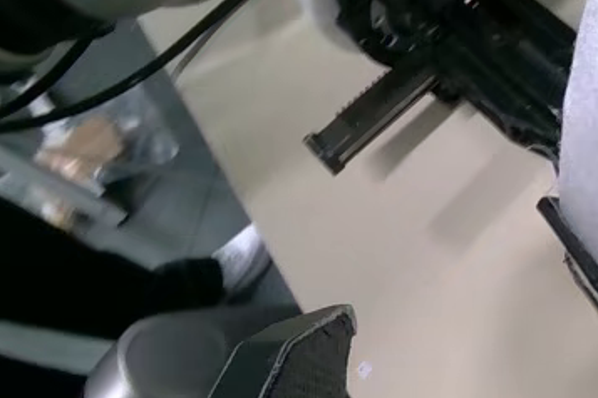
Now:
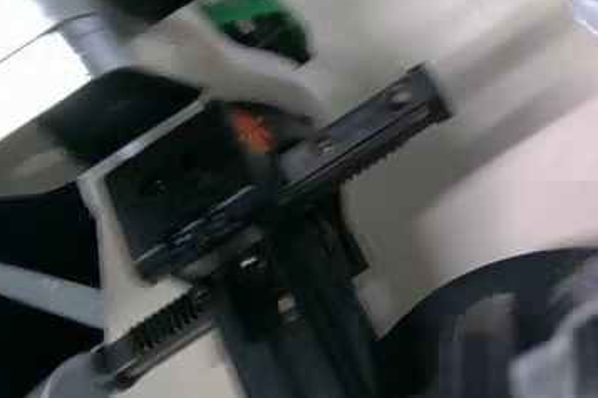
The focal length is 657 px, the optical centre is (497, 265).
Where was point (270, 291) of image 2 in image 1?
[501, 20]
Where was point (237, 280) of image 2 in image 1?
[469, 17]
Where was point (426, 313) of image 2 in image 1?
out of view
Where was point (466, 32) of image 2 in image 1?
out of view
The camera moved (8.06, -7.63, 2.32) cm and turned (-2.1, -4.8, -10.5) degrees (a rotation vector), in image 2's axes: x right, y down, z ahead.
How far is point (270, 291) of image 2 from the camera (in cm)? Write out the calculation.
In image 1: (501, 20)
Lens distortion: small
With the camera's turn undone = (501, 20) rotated by (2.1, 4.8, 10.5) degrees = (604, 1)
Shift in x = 604 − 270 = 334 px
Pixels from centre = 604 − 497 = 107 px
Depth = (focal length × move right − pixels from centre × move ahead) / shift = (657 × 8.06 − 107 × 2.32) / 334 = (5295.42 − 248.24) / 334 = 5047.18 / 334 = 15.1 cm
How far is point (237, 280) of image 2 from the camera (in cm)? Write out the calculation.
In image 1: (469, 17)
Lens distortion: small
With the camera's turn undone = (469, 17) rotated by (2.1, 4.8, 10.5) degrees = (572, -7)
Shift in x = 572 − 237 = 335 px
Pixels from centre = 572 − 497 = 75 px
Depth = (focal length × move right − pixels from centre × move ahead) / shift = (657 × 8.06 − 75 × 2.32) / 335 = (5295.42 − 174) / 335 = 5121.42 / 335 = 15.3 cm
